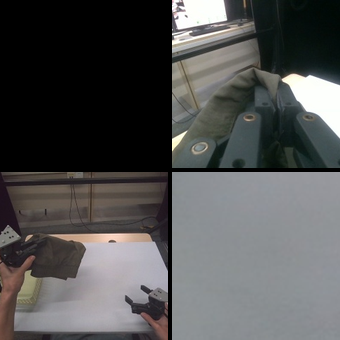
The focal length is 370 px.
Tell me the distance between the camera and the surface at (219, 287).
Looks like 0.201 metres.

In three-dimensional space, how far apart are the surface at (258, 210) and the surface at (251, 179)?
About 0.042 metres apart.

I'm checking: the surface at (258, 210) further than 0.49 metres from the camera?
No.

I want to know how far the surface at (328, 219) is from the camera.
The surface at (328, 219) sits about 0.244 metres away.

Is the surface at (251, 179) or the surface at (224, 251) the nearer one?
The surface at (224, 251), I think.

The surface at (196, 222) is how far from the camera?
The camera is 0.245 metres from the surface at (196, 222).

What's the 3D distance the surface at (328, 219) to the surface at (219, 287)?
approx 0.089 metres

